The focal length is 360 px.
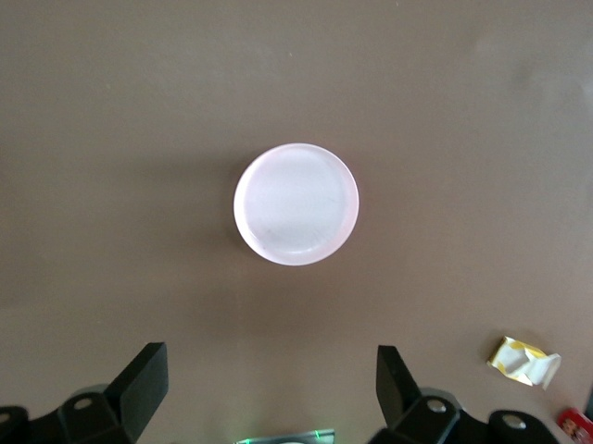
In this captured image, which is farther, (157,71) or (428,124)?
(428,124)

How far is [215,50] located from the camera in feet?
1.52

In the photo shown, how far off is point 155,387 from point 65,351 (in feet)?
1.79

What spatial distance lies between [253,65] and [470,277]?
1.646 ft

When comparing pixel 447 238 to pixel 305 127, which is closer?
pixel 305 127

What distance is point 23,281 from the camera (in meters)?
0.52

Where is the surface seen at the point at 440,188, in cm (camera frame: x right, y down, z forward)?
(22.7, -5.7, 57.2)

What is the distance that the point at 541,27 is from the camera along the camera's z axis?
51.7 centimetres

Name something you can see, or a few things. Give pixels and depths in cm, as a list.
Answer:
- pink plate (296, 203): 54.2 cm

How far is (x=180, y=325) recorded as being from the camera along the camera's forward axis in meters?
0.58

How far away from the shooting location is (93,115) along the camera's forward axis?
46.6cm

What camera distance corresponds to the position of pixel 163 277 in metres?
0.55

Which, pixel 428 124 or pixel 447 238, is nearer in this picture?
pixel 428 124

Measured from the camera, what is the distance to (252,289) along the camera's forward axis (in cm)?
57.8

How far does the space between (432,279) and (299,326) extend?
9.59 inches

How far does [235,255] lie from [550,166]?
537 millimetres

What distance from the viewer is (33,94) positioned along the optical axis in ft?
1.47

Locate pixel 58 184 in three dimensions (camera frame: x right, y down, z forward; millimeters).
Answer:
(-328, -54, 486)
